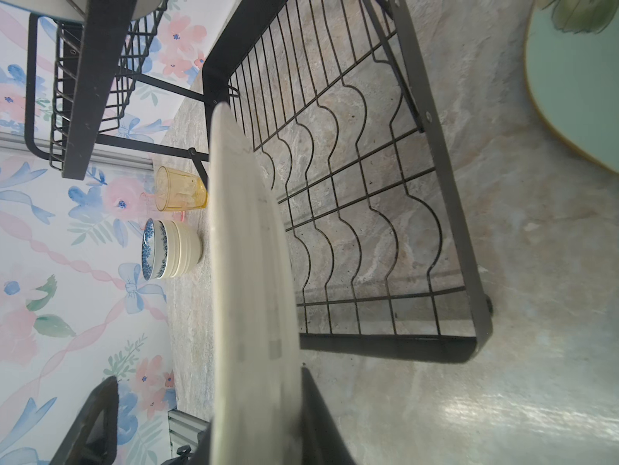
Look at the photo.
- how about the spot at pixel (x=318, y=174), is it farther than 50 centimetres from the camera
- no
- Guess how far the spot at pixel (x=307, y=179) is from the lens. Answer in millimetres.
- 336 millimetres
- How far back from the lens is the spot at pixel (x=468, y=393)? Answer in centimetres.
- 23.2 centimetres
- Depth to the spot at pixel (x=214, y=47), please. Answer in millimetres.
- 373 millimetres
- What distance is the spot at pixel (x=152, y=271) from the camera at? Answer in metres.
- 0.452 metres
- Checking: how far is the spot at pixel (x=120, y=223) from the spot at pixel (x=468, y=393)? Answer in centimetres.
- 88.1 centimetres
